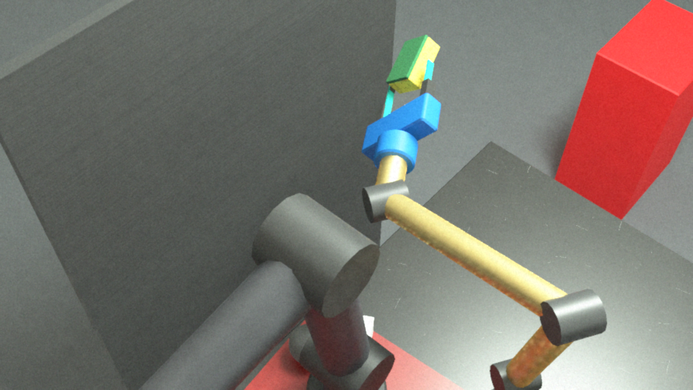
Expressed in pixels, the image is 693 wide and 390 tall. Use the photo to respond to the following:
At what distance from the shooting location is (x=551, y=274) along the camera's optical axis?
144.0 cm

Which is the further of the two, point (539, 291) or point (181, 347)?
point (539, 291)

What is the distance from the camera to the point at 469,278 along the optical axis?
1432 millimetres

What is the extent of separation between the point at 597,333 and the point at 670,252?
63.9 cm

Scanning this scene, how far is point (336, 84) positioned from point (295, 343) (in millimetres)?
560

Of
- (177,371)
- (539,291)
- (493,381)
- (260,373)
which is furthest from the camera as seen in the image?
(260,373)

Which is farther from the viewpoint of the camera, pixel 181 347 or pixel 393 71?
pixel 393 71

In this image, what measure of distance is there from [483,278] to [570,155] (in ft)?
5.573

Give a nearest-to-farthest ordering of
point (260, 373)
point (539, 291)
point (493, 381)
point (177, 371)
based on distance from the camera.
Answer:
point (177, 371) < point (539, 291) < point (493, 381) < point (260, 373)

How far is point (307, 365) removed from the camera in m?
1.175

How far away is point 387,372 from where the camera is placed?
119.9 cm

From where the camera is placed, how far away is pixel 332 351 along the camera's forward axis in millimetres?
1049

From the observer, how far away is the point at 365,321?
131.8 cm

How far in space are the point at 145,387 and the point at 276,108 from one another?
0.731 meters

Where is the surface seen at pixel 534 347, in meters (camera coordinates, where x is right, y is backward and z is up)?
(0.239, -1.005, -0.193)

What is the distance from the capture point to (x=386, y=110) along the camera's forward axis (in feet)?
4.258

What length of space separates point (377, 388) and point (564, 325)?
0.391m

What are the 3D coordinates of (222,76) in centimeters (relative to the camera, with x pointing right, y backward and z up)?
(-20.3, -129.7, 19.4)

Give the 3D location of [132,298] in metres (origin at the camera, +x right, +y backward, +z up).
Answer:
(-0.390, -1.447, -0.188)

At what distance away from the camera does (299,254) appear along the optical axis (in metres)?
0.844

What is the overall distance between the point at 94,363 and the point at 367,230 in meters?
0.891

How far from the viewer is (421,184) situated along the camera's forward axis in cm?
271.8
